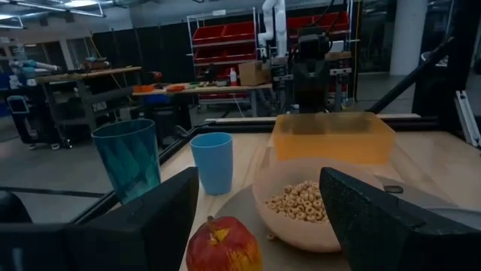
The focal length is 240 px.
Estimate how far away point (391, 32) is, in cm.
496.0
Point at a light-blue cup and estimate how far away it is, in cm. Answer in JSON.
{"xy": [218, 156], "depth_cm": 41.7}
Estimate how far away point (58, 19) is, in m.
4.797
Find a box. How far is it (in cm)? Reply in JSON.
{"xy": [254, 76], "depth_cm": 282.7}
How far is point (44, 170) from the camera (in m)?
2.935
